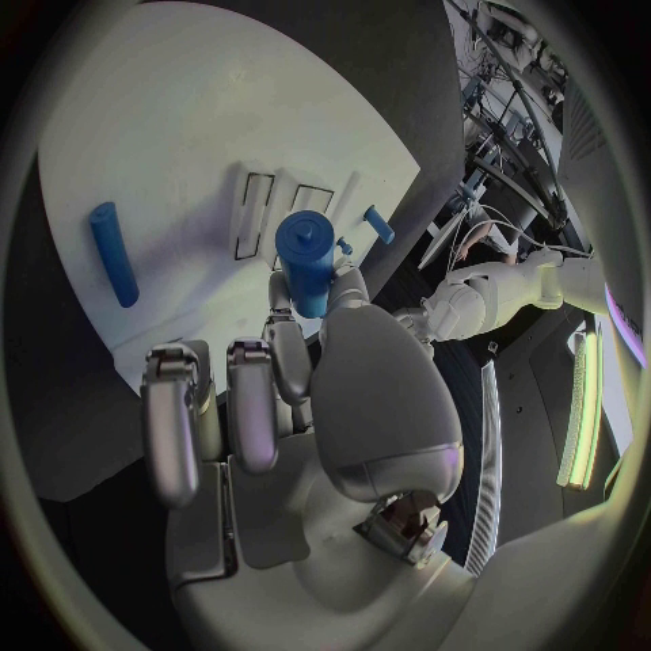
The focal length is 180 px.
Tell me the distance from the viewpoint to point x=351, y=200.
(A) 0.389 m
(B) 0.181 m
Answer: (B)
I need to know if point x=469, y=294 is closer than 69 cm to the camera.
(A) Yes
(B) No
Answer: (A)
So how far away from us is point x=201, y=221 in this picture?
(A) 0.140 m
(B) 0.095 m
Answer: (B)
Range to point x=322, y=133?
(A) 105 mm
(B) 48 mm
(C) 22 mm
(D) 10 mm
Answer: (A)
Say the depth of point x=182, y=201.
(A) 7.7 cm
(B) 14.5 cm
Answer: (A)
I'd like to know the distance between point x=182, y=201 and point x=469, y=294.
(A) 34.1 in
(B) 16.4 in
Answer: (B)
